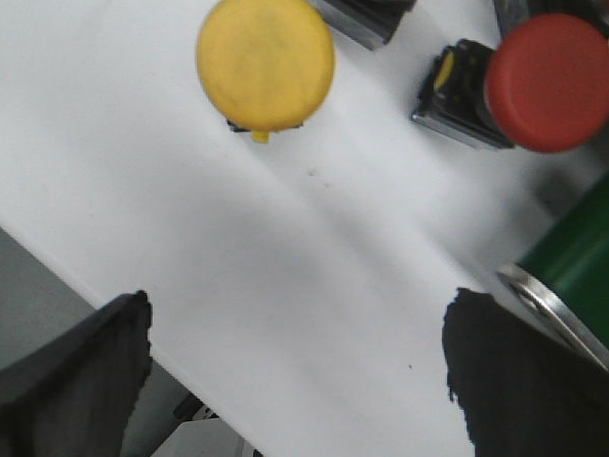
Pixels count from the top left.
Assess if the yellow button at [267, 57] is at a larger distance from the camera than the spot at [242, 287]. nope
